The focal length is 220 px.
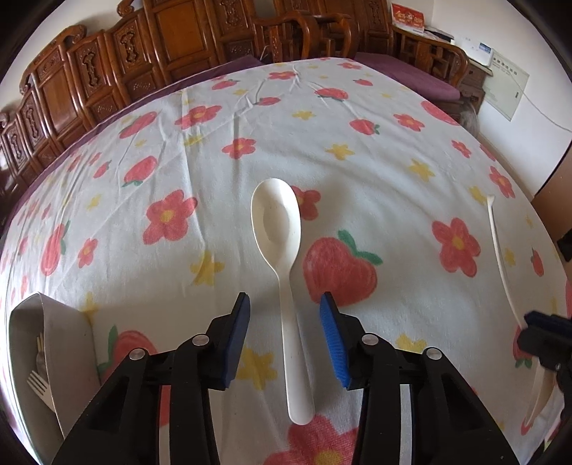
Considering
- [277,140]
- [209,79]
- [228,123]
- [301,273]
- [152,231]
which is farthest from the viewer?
[209,79]

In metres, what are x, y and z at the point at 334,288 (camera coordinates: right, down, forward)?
(0.030, 0.028, 0.132)

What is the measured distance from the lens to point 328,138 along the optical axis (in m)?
0.204

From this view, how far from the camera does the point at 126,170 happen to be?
0.694 ft

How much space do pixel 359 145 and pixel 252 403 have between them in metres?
0.233

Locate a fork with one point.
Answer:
(39, 386)

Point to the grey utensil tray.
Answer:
[68, 343]

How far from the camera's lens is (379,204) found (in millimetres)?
160

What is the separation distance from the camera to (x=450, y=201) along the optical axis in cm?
16.0

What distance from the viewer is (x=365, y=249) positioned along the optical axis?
0.143 meters

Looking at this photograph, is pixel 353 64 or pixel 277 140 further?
pixel 353 64

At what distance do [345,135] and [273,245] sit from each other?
0.150 meters

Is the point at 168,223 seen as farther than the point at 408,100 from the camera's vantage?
No

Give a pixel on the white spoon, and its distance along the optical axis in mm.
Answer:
(282, 272), 135 mm

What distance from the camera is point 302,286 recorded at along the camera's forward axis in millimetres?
134

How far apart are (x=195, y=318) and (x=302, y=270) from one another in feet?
0.249

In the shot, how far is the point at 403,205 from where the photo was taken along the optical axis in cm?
16.0

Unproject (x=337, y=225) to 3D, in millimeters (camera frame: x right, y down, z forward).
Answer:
(37, -13, 153)

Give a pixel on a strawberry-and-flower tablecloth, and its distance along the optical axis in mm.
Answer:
(357, 150), 194 mm

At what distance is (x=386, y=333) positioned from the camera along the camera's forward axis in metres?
0.115

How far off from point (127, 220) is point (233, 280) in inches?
5.17
